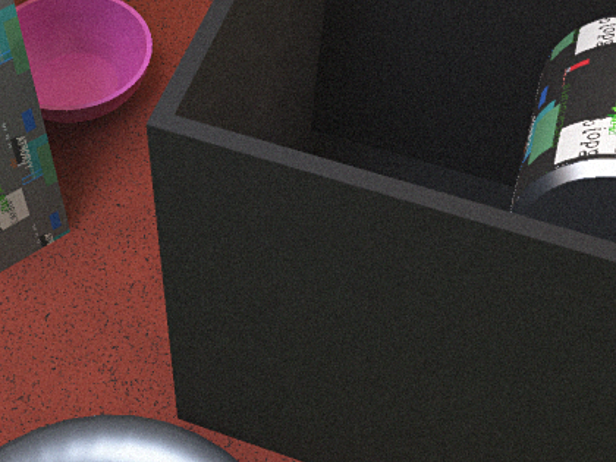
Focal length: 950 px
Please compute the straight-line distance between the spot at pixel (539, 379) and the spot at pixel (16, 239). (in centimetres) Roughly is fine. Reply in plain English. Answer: The distance is about 28 cm.
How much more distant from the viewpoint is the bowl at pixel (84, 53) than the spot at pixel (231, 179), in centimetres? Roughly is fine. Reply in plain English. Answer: 30 cm, approximately.
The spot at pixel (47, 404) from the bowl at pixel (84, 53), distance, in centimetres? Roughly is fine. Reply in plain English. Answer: I'd say 23 cm.
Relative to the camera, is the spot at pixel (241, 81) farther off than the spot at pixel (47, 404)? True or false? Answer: False
